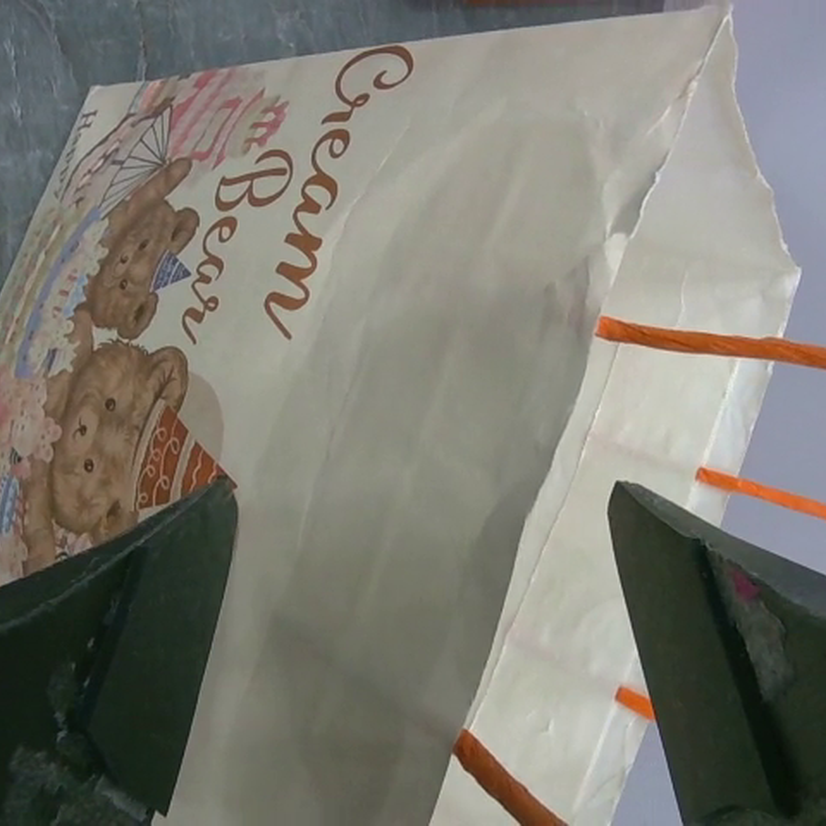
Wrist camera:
Prompt: Report fingertip-to-paper bag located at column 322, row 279 range. Answer in cm. Roughly is fine. Don't use digits.
Response: Six centimetres.

